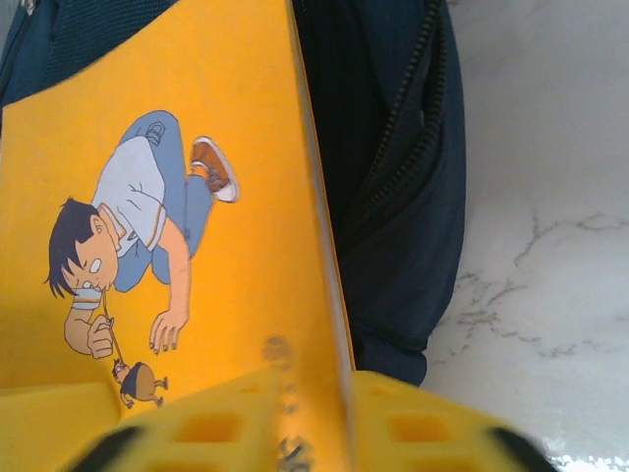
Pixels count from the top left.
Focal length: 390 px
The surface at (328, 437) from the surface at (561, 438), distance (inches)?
3.5
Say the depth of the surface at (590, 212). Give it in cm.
11.9
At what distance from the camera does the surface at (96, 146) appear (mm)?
156
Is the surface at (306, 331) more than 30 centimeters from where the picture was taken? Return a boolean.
false
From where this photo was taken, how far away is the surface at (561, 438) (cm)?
12.9
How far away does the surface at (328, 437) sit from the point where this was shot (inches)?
3.8
